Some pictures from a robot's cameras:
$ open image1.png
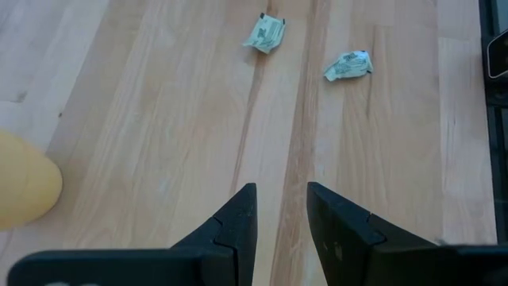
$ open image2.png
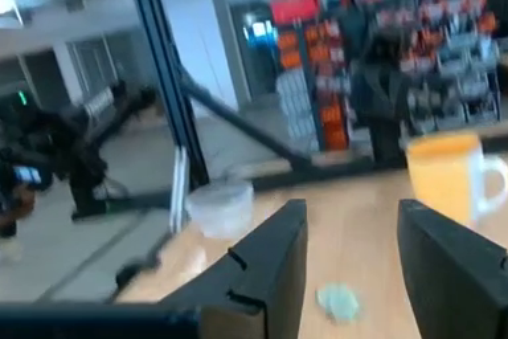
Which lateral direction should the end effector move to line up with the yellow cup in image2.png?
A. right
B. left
A
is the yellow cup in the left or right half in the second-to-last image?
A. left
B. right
A
